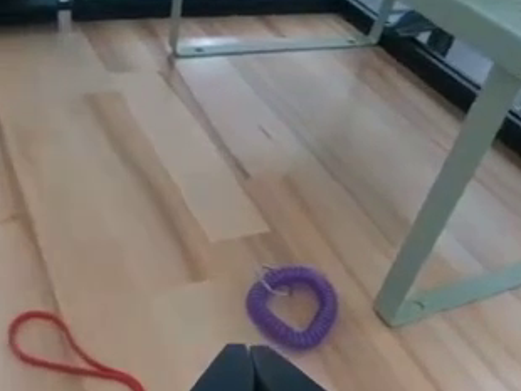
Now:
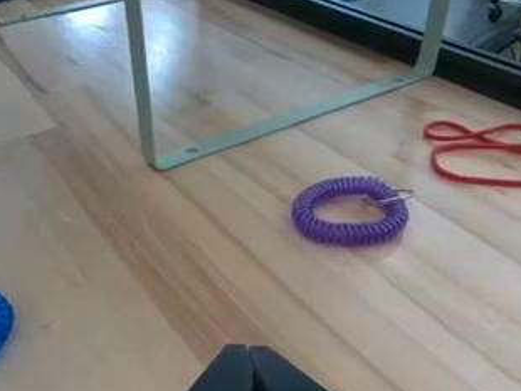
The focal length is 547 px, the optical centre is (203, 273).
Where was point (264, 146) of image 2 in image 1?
[483, 312]
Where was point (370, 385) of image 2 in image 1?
out of view
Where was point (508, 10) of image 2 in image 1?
out of view
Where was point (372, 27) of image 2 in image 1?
out of view
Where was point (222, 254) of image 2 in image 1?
out of view
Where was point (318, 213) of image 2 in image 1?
out of view
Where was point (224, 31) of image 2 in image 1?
[412, 125]
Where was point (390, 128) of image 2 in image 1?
out of view
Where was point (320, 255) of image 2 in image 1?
out of view
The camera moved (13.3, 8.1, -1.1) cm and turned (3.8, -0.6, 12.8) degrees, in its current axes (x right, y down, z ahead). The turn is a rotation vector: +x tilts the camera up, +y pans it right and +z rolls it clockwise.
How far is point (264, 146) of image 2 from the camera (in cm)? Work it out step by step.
Match in image 1: (483, 312)
Lens distortion: small
With the camera's turn undone = (483, 312) rotated by (-3.8, 0.6, -12.8) degrees = (497, 284)
Disparity in x = 497 − 264 = 233 px
Pixels from centre = 497 − 203 = 294 px
Depth = (focal length × move right − pixels from centre × move ahead) / disparity = (547 × 13.3 − 294 × (-1.1)) / 233 = (7275.1 − (-323.4)) / 233 = 7598.5 / 233 = 32.6 cm
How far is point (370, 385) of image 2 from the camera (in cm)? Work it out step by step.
Match in image 1: out of view, so can't triangulate
Estimated depth ≈ 19.1 cm
